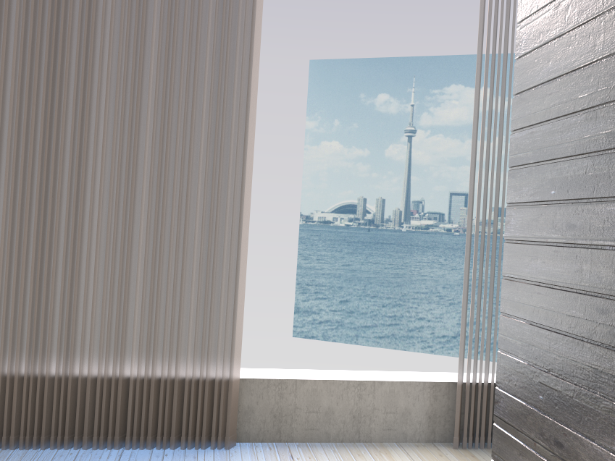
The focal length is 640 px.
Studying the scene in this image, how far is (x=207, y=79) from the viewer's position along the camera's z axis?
8.23 ft

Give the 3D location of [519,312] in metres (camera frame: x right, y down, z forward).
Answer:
(0.69, 0.27, 2.08)

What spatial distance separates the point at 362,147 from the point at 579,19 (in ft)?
103

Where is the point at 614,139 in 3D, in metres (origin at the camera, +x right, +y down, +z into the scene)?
(0.79, -0.24, 1.63)

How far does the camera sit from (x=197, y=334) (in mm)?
2512

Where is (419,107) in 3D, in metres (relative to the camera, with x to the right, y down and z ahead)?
(5.56, -6.13, 31.78)

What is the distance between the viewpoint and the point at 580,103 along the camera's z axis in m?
1.80

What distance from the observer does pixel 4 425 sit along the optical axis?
7.91 ft

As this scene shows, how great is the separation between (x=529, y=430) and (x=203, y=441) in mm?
1236

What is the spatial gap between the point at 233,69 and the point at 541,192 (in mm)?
1285

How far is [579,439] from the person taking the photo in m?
1.71

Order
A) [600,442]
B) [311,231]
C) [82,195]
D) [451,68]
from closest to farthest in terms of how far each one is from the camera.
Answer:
[600,442]
[82,195]
[451,68]
[311,231]

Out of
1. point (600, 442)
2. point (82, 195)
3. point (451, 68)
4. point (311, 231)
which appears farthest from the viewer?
point (311, 231)

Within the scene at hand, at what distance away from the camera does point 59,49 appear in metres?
2.42

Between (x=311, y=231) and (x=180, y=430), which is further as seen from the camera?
(x=311, y=231)

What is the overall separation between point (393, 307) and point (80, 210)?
99.4 ft

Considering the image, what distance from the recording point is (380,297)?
32.3m

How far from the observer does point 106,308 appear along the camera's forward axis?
8.11 feet

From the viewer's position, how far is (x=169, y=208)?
251cm

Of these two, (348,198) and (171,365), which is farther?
(348,198)

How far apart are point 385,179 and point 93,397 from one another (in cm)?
3042

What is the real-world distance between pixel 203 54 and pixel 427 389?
1.67 meters

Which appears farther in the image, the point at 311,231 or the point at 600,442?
the point at 311,231
